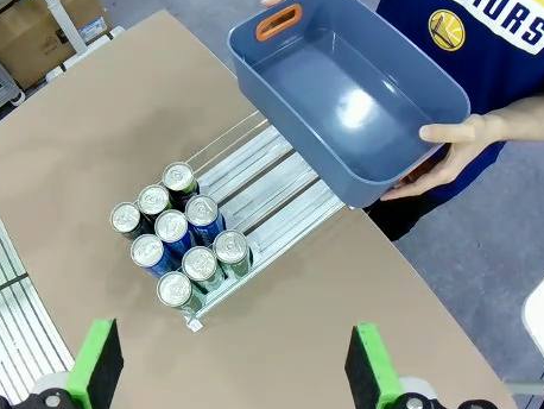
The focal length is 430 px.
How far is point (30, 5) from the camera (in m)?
1.818
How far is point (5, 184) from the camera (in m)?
0.882
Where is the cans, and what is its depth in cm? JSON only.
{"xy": [177, 241], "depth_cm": 64.1}
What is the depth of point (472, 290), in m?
1.543
